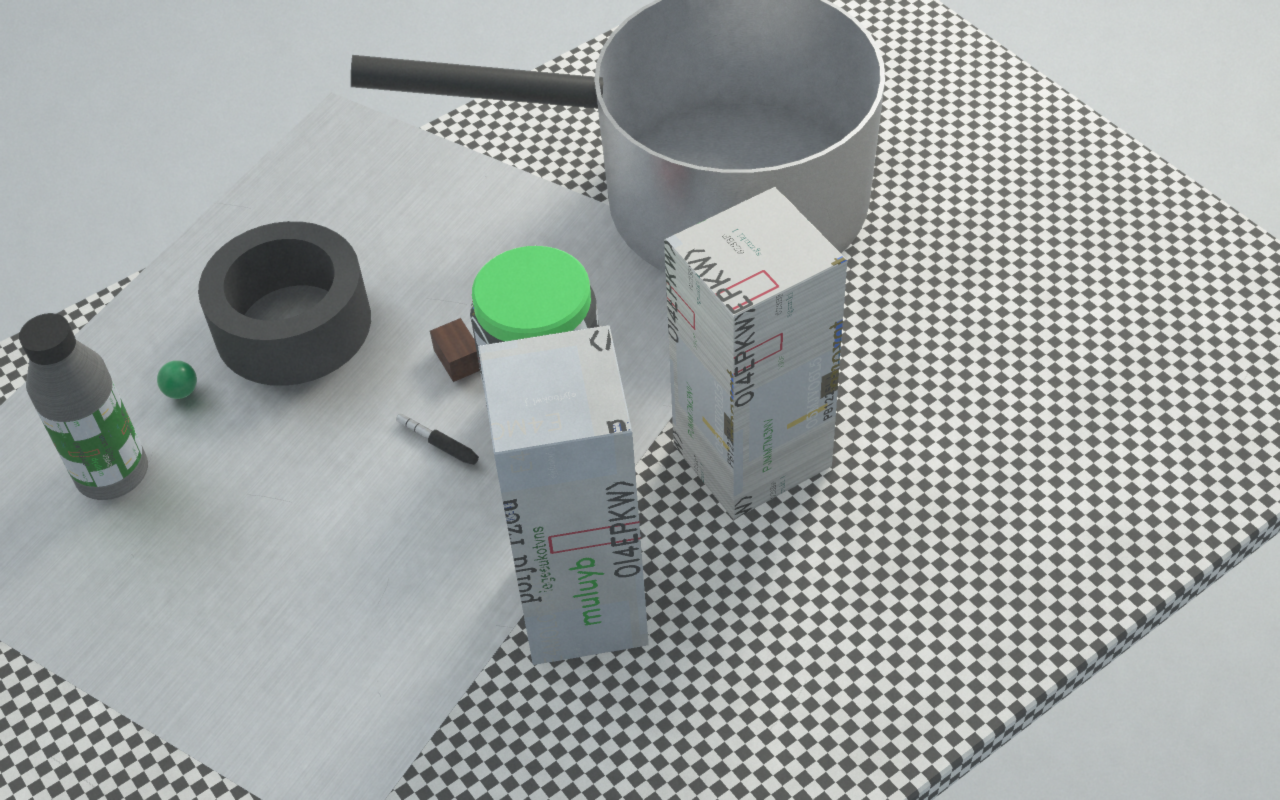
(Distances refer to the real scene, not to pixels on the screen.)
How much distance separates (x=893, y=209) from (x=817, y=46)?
5.22 inches

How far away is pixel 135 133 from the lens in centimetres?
231.8

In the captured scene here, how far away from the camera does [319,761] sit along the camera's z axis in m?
0.980

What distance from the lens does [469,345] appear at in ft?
3.765

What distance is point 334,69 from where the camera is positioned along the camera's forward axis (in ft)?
7.822

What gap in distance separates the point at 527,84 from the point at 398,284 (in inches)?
6.81

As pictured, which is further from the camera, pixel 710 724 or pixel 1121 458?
pixel 1121 458

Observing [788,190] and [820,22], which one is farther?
[820,22]

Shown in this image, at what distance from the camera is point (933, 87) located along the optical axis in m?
1.322

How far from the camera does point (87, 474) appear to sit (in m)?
1.083

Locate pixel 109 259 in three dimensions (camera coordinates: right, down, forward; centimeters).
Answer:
(-68.0, -18.0, 216.9)

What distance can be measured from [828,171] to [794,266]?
0.677 ft

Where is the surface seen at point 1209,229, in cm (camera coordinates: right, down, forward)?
(40.8, -12.2, 121.4)

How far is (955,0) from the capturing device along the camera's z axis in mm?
2420

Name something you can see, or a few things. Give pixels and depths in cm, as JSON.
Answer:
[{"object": "plug", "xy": [440, 440], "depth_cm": 111.2}, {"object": "block", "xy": [455, 349], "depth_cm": 114.6}]

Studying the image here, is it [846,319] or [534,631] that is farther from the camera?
[846,319]

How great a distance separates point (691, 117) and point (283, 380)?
14.97 inches

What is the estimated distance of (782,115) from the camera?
4.273ft
